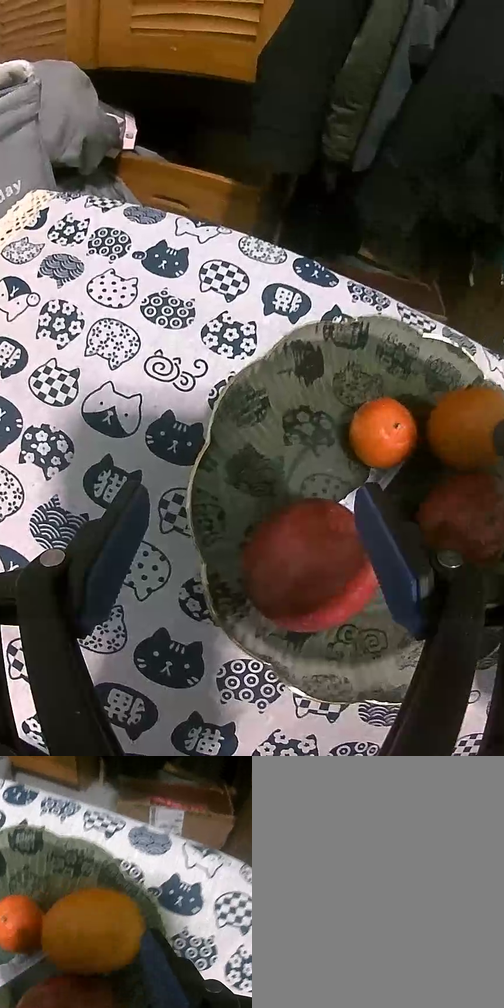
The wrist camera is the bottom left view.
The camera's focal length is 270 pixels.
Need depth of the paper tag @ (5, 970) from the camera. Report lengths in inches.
7.8 inches
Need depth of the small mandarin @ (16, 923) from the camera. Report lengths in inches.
7.1 inches
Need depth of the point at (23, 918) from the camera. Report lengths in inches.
7.2 inches
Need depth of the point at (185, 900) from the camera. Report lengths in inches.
8.8 inches
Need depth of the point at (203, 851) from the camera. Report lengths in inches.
9.5 inches
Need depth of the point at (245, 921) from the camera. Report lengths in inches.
8.2 inches
